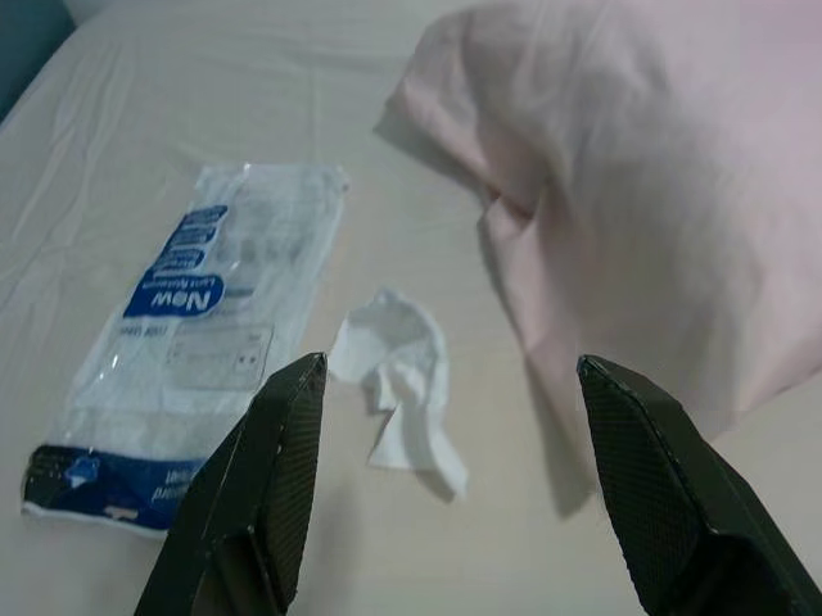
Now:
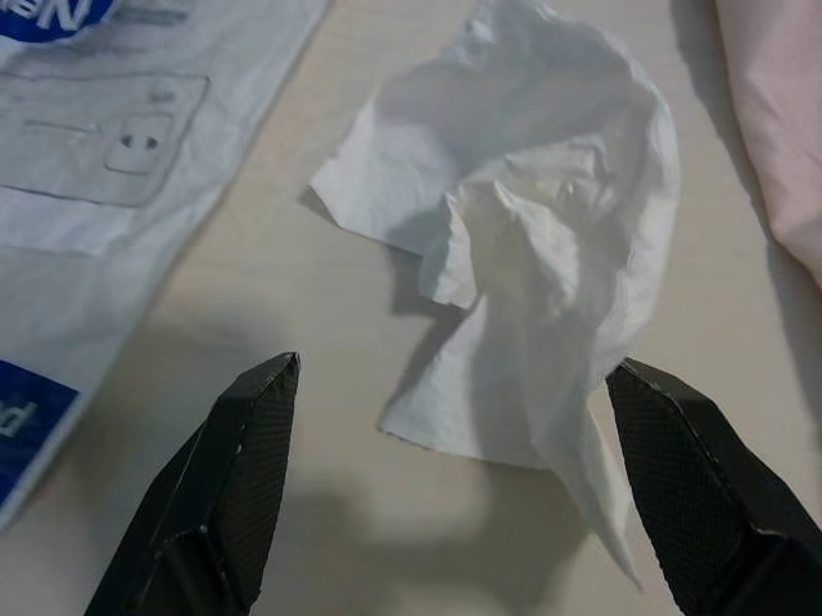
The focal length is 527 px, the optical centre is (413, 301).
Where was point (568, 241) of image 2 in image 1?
[420, 379]
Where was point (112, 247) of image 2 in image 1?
[246, 408]
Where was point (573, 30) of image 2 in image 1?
[410, 304]
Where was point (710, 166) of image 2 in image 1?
[497, 325]
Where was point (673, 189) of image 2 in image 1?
[444, 359]
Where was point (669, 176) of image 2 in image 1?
[442, 355]
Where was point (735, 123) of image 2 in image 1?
[507, 304]
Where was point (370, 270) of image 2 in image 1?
[355, 399]
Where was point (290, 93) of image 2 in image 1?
[308, 323]
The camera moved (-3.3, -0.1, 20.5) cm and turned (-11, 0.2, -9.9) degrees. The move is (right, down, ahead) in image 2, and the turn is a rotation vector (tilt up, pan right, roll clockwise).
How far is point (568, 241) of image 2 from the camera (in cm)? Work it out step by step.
In image 1: (420, 379)
Lens distortion: small
Corrected for the turn = (420, 379) rotated by (11, -0.2, 9.9) degrees = (413, 278)
Parallax in x = 413 - 568 = -155 px
Pixels from centre = 413 - 413 = 0 px
Depth = (focal length * move right - pixels from centre * move ahead) / parallax = (527 * (-3.3) - 0 * 20.5) / (-155) = (-1739.1 - 0) / (-155) = -1739.1 / (-155) = 11.2 cm
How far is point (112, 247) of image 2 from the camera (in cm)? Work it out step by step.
In image 1: (246, 408)
Lens distortion: small
Corrected for the turn = (246, 408) rotated by (11, -0.2, 9.9) degrees = (239, 276)
Parallax in x = 239 - 112 = 127 px
Pixels from centre = 239 - 413 = -174 px
Depth = (focal length * move right - pixels from centre * move ahead) / parallax = (527 * (-3.3) - (-174) * 20.5) / 127 = (-1739.1 - (-3567)) / 127 = 1827.9 / 127 = 14.4 cm
